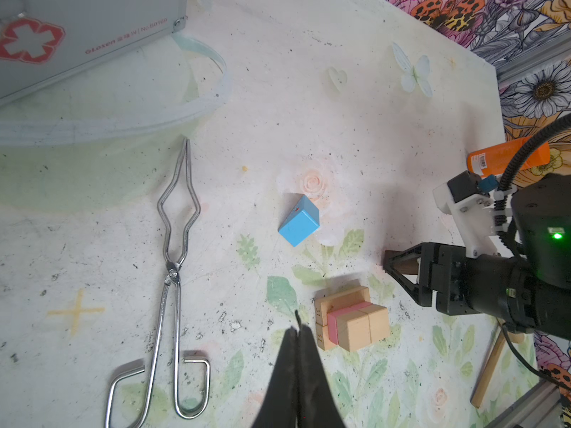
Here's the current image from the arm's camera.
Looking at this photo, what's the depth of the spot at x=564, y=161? 52.8 cm.
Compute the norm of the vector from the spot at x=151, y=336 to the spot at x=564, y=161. 86.3 cm.
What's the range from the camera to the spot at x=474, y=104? 50.2 cm.
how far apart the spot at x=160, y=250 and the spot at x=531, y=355 75.5 cm.
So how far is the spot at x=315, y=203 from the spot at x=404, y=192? 17.1 cm.
